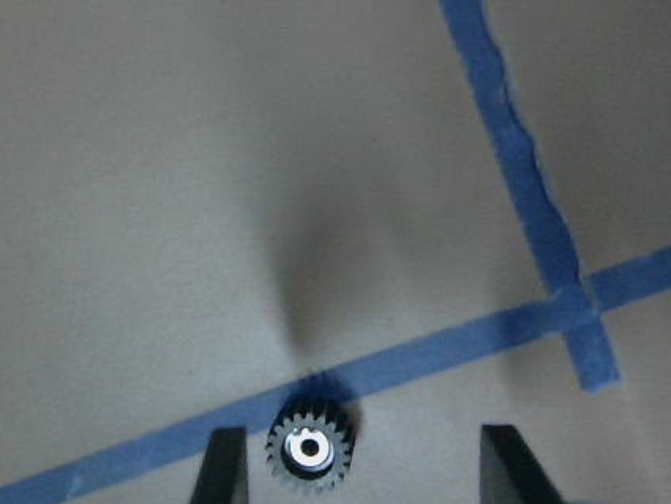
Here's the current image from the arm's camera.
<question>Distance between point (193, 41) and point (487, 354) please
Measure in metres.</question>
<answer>Approximately 0.106 m</answer>
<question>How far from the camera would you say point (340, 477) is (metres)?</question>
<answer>Approximately 0.188 m</answer>
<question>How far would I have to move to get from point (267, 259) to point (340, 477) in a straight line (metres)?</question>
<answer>Approximately 0.057 m</answer>
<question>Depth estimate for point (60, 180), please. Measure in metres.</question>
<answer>Approximately 0.187 m</answer>
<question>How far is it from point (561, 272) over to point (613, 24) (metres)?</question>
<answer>Approximately 0.059 m</answer>
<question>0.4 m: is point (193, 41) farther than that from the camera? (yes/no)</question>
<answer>No</answer>
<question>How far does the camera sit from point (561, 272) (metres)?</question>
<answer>Approximately 0.180 m</answer>
